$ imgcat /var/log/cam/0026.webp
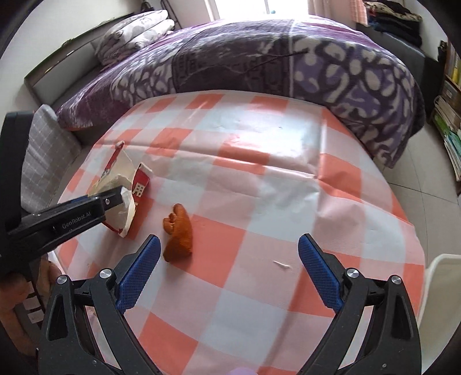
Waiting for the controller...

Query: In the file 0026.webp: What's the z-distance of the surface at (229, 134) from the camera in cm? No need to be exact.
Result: 22
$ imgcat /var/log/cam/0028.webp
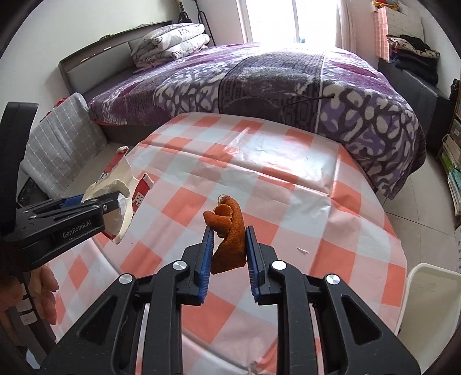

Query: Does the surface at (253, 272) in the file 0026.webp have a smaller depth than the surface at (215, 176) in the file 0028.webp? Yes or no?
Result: Yes
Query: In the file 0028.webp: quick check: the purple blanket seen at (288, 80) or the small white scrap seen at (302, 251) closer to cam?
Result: small white scrap
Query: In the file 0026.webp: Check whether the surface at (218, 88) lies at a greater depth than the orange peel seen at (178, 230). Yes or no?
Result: Yes
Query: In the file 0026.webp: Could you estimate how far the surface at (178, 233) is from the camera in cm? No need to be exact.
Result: 14
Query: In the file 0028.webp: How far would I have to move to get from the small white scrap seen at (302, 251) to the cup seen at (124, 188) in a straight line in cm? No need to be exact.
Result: 21
